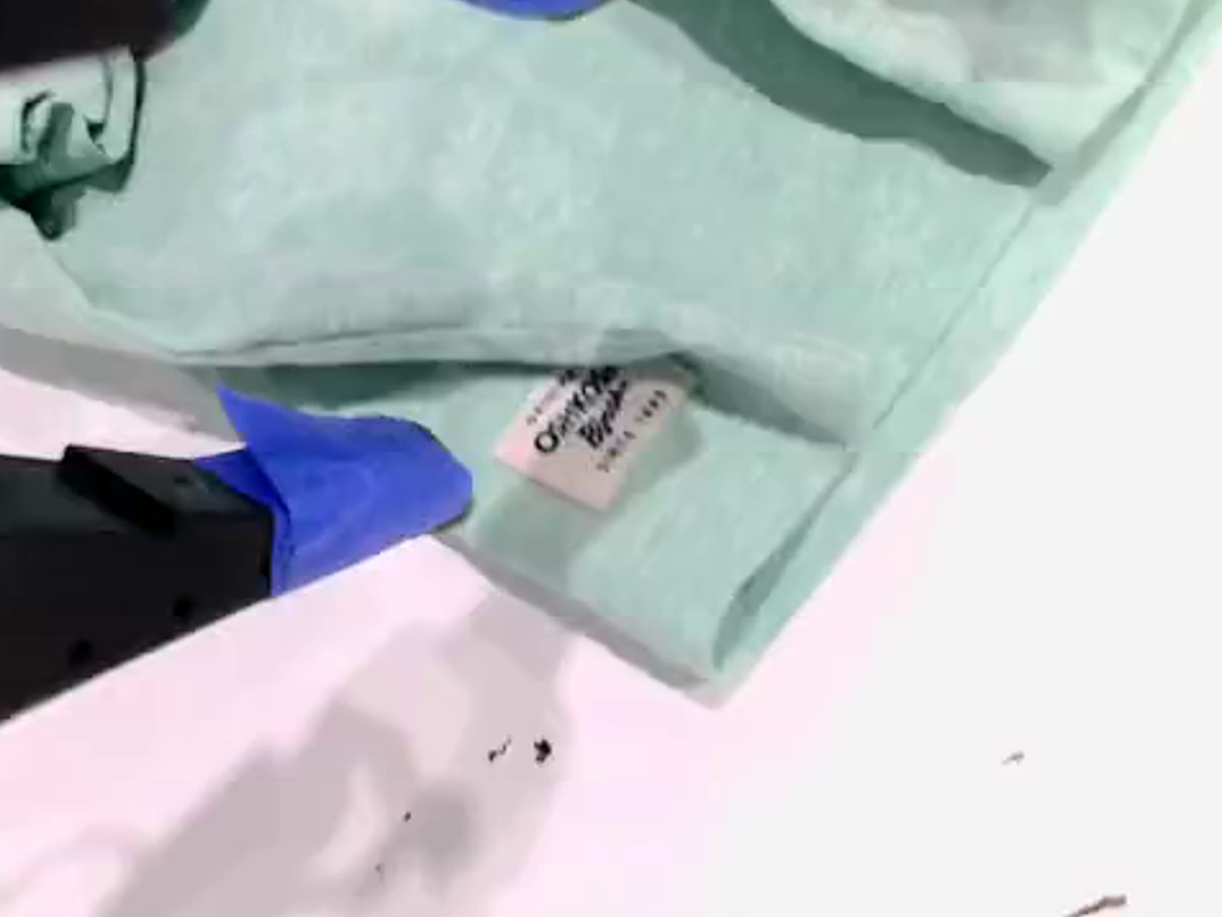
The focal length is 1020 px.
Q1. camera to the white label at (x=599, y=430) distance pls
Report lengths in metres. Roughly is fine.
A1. Somewhere near 0.12 metres.

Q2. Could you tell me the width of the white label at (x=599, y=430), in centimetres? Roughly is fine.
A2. Somewhere near 2 centimetres.

